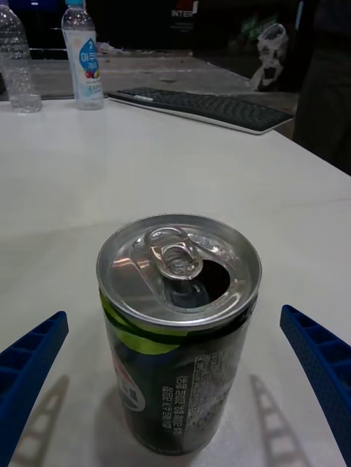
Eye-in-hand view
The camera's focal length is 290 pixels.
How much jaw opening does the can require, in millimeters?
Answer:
47 mm
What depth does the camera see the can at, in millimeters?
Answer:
76 mm
